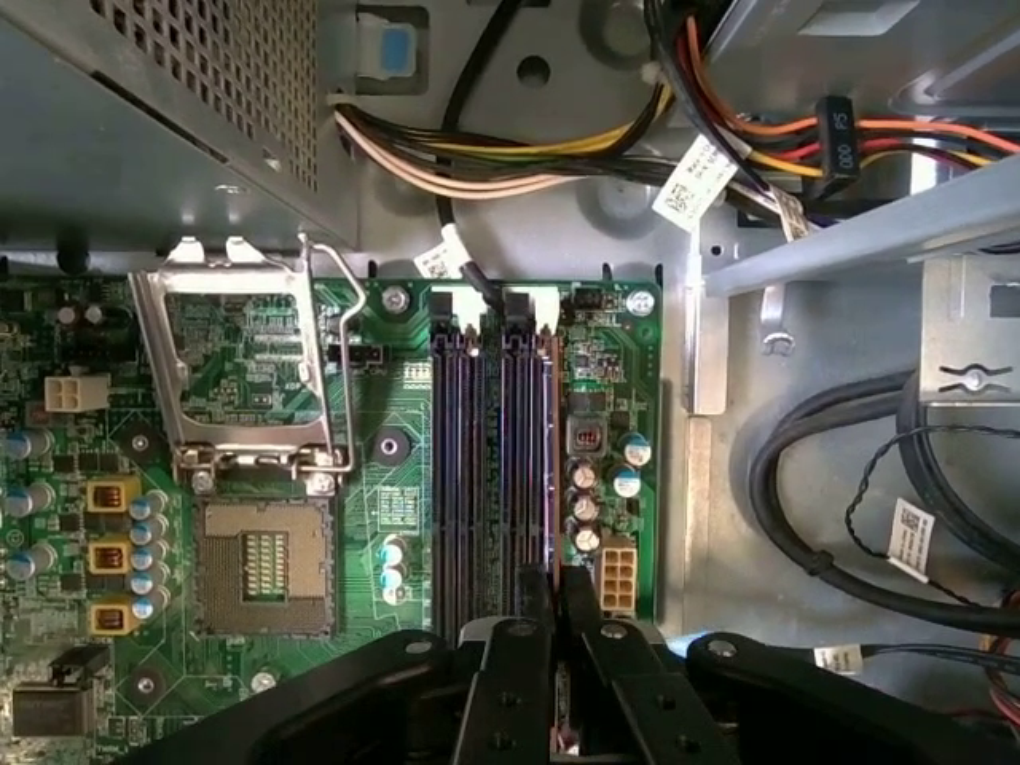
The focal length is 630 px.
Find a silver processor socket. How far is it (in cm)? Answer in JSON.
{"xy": [263, 558], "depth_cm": 18.9}
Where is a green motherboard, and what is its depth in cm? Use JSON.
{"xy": [241, 480], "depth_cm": 18.7}
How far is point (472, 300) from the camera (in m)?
0.170
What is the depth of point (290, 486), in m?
0.187
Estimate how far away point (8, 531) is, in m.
0.189
